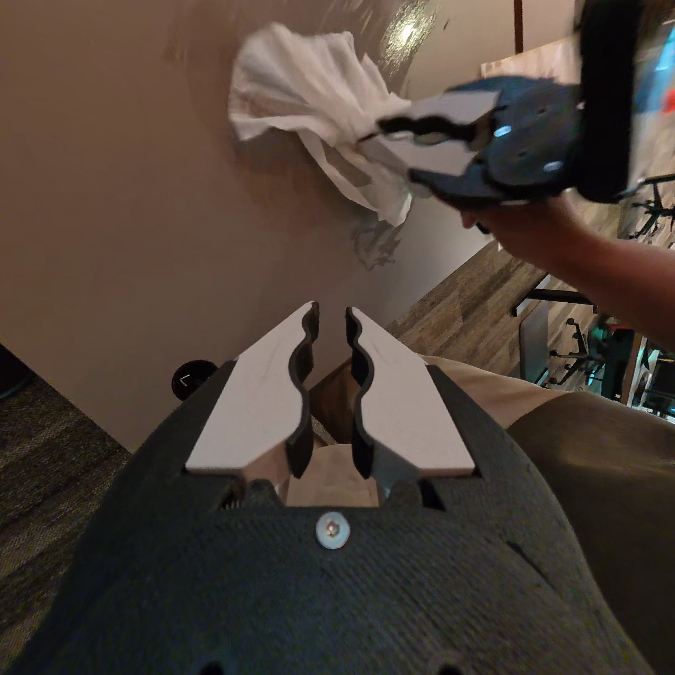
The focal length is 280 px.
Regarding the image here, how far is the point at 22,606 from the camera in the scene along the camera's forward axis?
2.520 feet

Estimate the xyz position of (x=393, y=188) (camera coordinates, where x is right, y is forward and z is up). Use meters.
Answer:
(0.054, 0.275, 0.144)

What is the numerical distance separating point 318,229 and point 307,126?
0.07 metres

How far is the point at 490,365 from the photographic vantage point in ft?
6.84

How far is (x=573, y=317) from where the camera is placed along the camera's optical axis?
9.876 feet

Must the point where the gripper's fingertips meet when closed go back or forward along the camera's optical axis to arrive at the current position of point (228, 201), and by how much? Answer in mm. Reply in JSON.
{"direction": "forward", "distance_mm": 55}

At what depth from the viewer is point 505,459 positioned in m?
0.07

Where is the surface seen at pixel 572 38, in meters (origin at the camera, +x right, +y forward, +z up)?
(0.356, 0.429, 0.453)

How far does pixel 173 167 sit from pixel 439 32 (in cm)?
30.3

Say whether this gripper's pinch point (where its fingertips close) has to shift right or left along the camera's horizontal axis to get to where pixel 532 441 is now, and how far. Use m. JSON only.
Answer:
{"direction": "right", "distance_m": 0.163}

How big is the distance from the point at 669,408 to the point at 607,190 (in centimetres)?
309.0

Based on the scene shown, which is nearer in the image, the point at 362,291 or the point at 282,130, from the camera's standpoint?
the point at 282,130

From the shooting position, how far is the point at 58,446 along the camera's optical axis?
2.414 feet

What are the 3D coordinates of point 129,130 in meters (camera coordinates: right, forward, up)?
(-0.123, 0.168, 0.123)

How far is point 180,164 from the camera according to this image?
0.19 meters

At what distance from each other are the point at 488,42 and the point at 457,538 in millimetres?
489

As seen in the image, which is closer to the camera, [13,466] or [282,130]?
[282,130]

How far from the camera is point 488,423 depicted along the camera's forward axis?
0.247 ft

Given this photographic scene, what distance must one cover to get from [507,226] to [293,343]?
23.0cm

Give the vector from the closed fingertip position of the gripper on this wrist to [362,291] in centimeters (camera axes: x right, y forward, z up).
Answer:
(2.7, 14.9, 3.5)

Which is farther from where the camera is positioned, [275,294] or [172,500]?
[275,294]

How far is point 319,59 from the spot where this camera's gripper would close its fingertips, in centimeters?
21.0

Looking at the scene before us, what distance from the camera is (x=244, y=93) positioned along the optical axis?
198mm

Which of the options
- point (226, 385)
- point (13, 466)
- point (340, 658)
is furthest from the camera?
point (13, 466)

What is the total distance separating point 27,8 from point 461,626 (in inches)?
10.97

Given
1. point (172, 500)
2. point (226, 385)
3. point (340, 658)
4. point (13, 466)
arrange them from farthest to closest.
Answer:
point (13, 466)
point (226, 385)
point (172, 500)
point (340, 658)

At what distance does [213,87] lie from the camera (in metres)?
0.19
